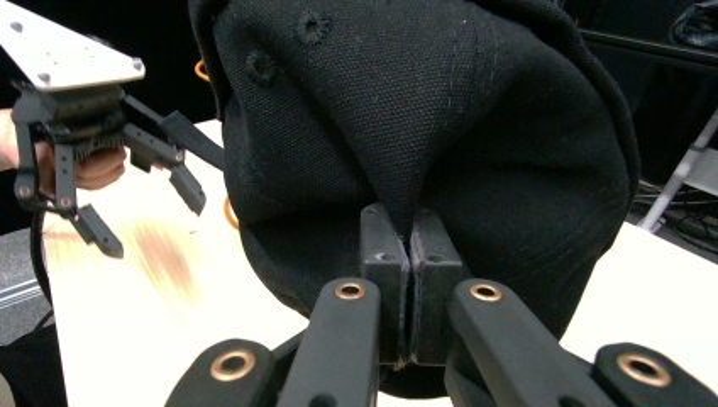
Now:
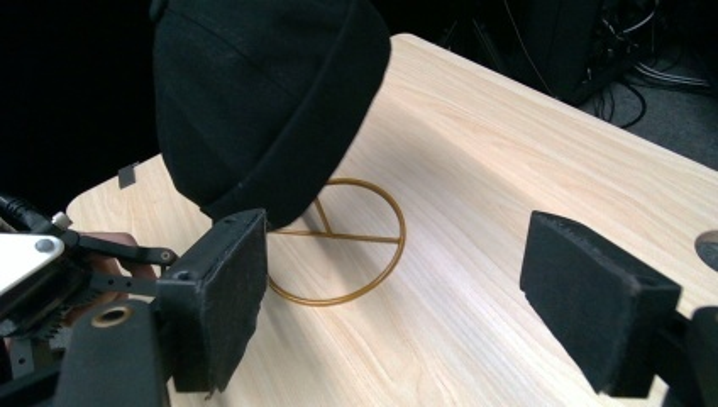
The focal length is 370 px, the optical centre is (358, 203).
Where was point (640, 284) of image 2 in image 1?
on the gripper
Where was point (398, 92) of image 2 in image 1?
hidden
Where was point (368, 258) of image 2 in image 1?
hidden
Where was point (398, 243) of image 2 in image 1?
hidden
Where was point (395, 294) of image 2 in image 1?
hidden
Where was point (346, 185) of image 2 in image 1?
hidden
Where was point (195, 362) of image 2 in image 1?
on the gripper
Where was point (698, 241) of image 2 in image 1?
hidden
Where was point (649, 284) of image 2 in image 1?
on the gripper
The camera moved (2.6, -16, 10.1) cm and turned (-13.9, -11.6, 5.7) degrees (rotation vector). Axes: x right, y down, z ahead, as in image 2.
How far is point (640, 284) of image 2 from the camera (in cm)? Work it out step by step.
Same point in image 1: it moves with the camera, so can't triangulate
Depth by eye ≈ 6.2 cm
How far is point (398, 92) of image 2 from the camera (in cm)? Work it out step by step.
Same point in image 1: hidden, so can't triangulate
Depth by eye ≈ 54.2 cm
